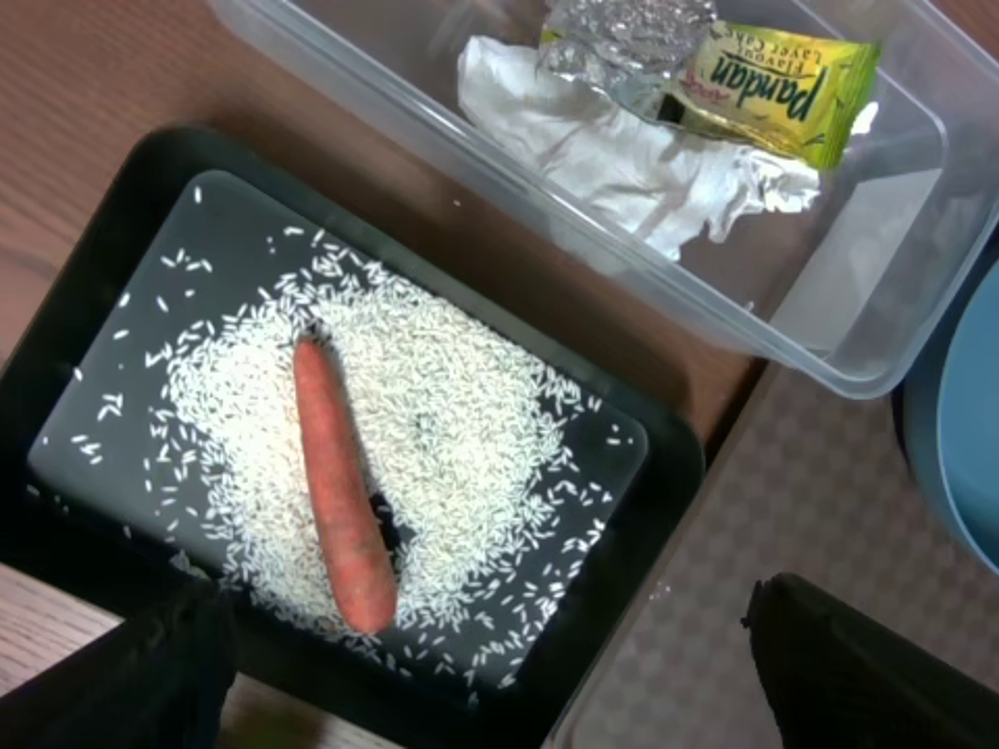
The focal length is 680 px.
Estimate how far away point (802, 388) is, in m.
0.348
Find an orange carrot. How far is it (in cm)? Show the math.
Pixel: (361, 571)
Opposite edges: (302, 340), (375, 630)
Size in the image = √((375 − 302)² + (630 − 340)²) = 299 px
True size ≈ 13.2 cm
Depth = focal length × true size / size in the image = 680 × 13.2 / 299 = 30.0 cm
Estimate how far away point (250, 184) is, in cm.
29.4
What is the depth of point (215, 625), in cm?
9.0
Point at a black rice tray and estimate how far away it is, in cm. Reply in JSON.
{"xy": [78, 477], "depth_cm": 29.6}
